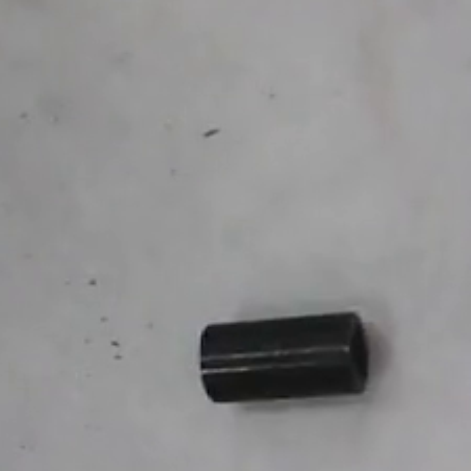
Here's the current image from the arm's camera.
Query: Measure the width of the short black sleeve from the image. Answer in cm. Round it. Don't use digits.
Result: Two centimetres.
Query: how big is the short black sleeve lengthwise
Answer in cm. Round it. Don't use digits.
Result: Four centimetres.
Query: How far does the camera sit from the short black sleeve? Answer in cm. Round it. Don't use digits.
Result: Twenty-two centimetres.
